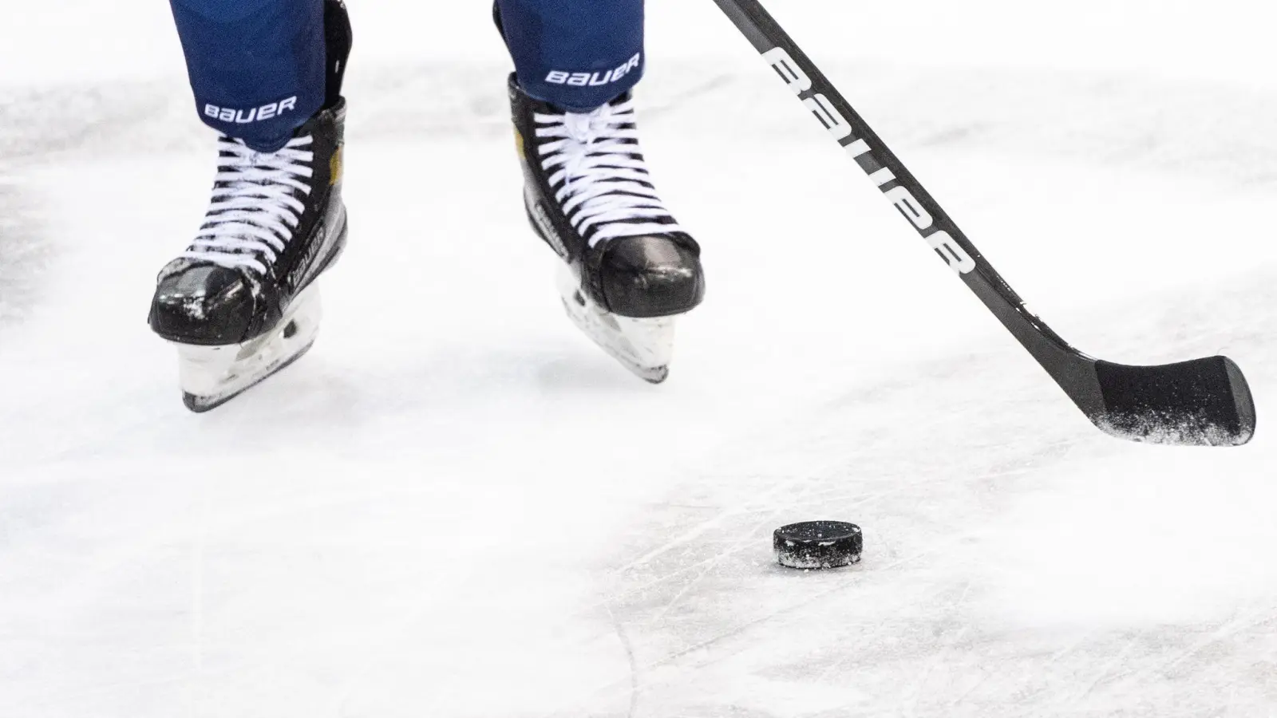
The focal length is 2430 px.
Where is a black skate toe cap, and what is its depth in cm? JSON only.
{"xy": [202, 307], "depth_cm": 224.9}
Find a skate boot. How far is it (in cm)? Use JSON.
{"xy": [255, 265], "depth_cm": 232.5}
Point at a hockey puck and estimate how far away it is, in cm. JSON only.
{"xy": [819, 545], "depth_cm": 193.5}
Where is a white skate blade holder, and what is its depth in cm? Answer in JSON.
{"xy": [247, 357], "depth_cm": 237.7}
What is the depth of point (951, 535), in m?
2.003
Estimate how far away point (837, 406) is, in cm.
229.8
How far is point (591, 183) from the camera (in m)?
2.410
